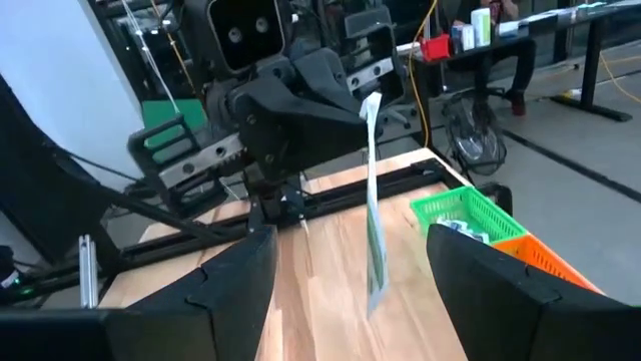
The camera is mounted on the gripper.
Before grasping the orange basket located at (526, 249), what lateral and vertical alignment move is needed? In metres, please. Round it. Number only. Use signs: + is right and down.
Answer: +0.25, +0.18
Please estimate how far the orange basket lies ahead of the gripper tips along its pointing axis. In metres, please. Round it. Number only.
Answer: 0.27
